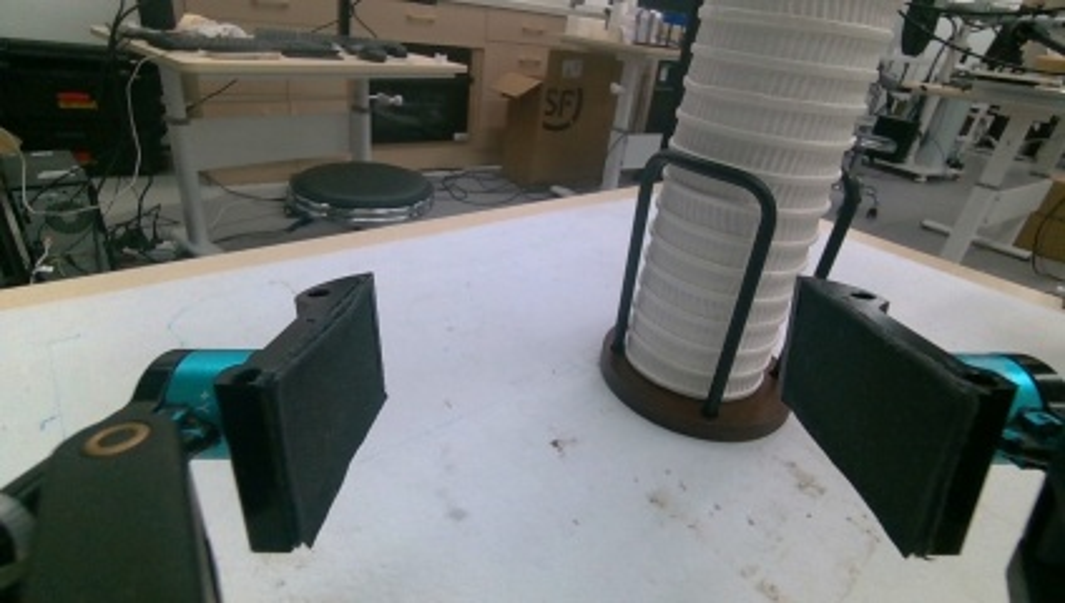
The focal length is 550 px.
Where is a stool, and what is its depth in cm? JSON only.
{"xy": [357, 194], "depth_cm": 115.6}
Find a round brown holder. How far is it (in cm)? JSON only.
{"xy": [752, 418], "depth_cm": 27.1}
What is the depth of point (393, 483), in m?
0.223
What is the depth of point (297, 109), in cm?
195.8
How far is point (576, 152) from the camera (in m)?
2.744
